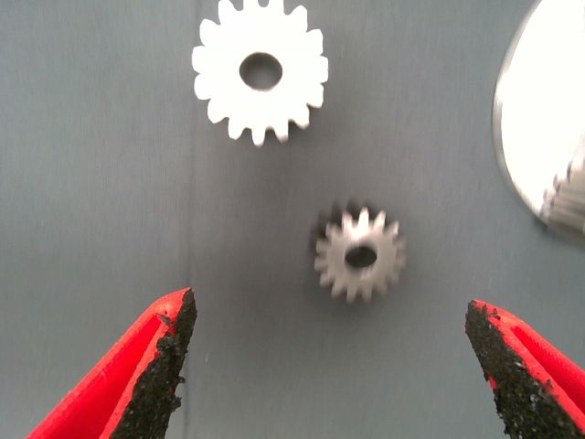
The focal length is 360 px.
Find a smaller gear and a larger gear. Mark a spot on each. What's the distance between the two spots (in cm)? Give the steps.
Smaller gear: pixel (359, 256), depth ≈ 16.8 cm
Larger gear: pixel (260, 70), depth ≈ 15.4 cm
Gap across the image ≈ 9.3 cm
Depth gap = 16.8 − 15.4 = 1.4 cm
Straight-line distance = √(gap across the image² + depth gap²) = √(9.3² + 1.4²) = 9.4 cm
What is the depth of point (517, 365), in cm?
7.4
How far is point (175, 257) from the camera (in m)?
0.18
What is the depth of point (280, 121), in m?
0.14
